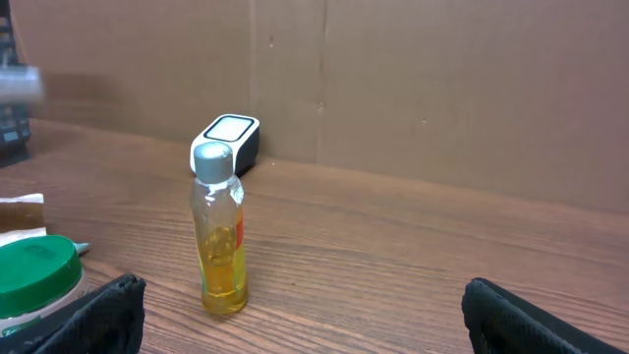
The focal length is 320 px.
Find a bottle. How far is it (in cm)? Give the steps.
Position in the image: (217, 197)
Edges: (195, 229), (242, 227)
Size in pixels = sqrt((242 - 195)**2 + (229 - 227)**2) = 47 px
True size ~ 3.9 cm
Distance from the camera = focal length * true size / size in pixels = 320 * 3.9 / 47 = 26.6 cm
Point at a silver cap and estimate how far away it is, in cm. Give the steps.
Position in the image: (212, 152)
Edges: (211, 141), (216, 182)
Size in pixels = sqrt((216 - 211)**2 + (182 - 141)**2) = 41 px
True size ~ 3.4 cm
Distance from the camera = focal length * true size / size in pixels = 320 * 3.4 / 41 = 26.5 cm
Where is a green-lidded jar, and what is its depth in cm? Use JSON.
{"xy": [42, 278], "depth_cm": 22.9}
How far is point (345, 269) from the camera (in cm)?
37.6
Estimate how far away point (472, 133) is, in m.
0.554
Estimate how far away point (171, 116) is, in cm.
71.6
